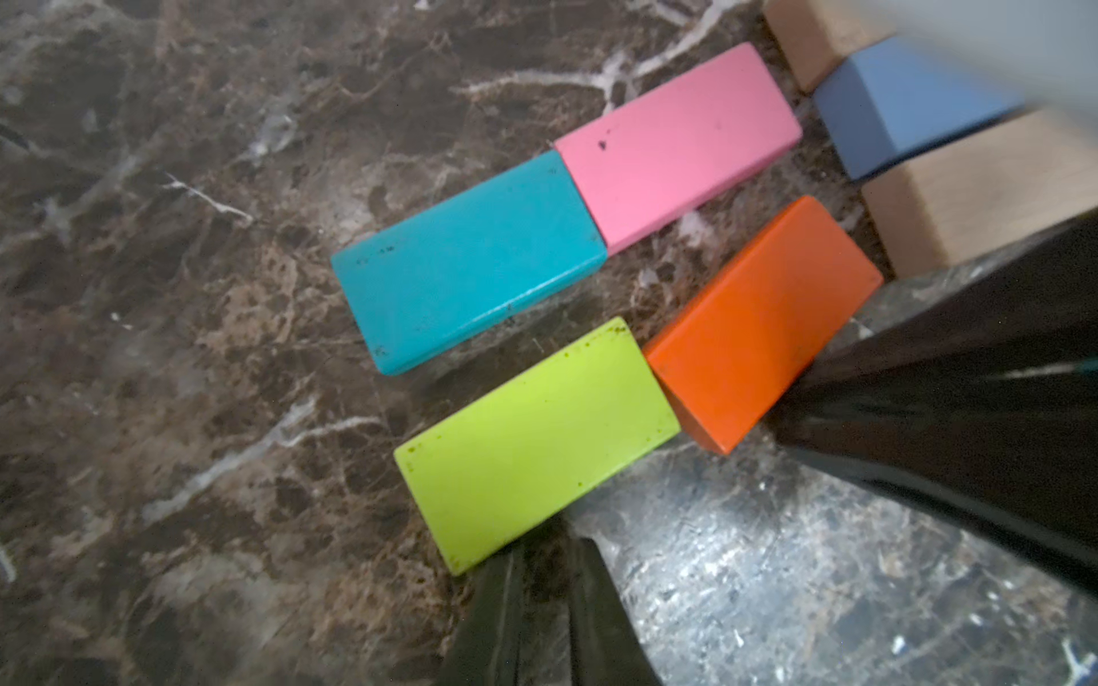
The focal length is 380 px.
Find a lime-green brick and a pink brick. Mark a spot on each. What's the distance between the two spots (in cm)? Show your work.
Lime-green brick: pixel (534, 439), depth: about 8.9 cm
Pink brick: pixel (676, 145), depth: about 9.8 cm
Gap in the image plane: about 7.7 cm
Depth gap = 9.8 - 8.9 = 0.9 cm
Total distance = sqrt(gap in the image plane^2 + depth gap^2) = sqrt(7.7^2 + 0.9^2) = 7.8 cm
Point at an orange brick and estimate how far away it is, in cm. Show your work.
Position in the image: (761, 320)
Edge pixels: (675, 411), (850, 237)
Span in the image = sqrt((850 - 675)^2 + (411 - 237)^2) = 247 px
Real span: about 6.2 cm
Depth = focal length * real span / span in the image = 380 * 6.2 / 247 = 9.5 cm
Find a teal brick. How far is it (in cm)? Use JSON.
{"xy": [470, 261], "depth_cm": 9.1}
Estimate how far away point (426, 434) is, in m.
0.09
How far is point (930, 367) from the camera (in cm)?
7.0
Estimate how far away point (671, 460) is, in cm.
10.5
